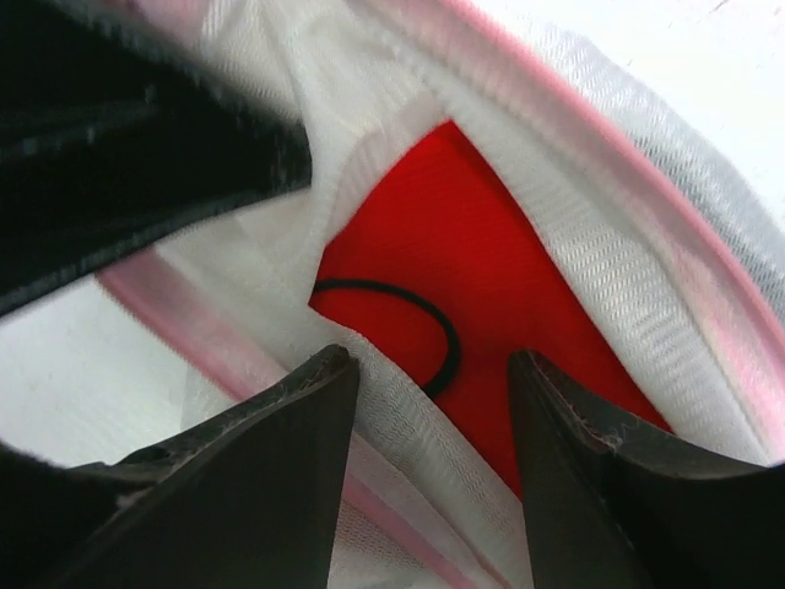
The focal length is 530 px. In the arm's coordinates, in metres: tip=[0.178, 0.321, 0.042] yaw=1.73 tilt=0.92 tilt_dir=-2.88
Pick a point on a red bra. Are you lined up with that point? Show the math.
Red bra: at (465, 259)
Where the gripper would land if lowered vertically: (431, 358)
Offset right in the picture ≈ 0.010 m
Offset up in the picture ≈ 0.028 m
Picture right, in the arm's axes = (cos(yaw), sin(yaw)) = (cos(1.73), sin(1.73)) = (-0.159, 0.987)
Picture up, in the arm's axes = (-sin(yaw), cos(yaw)) = (-0.987, -0.159)
Move = offset right · picture right + offset up · picture up = 0.010 · (-0.159, 0.987) + 0.028 · (-0.987, -0.159) = (-0.029, 0.005) m
New position = tip + move = (0.178, 0.321) + (-0.029, 0.005) = (0.149, 0.326) m
Distance to move = √((-0.029)² + 0.005²) = 0.029 m
Lined up (within 0.02 m)? 0.029 ≥ 0.02, so no
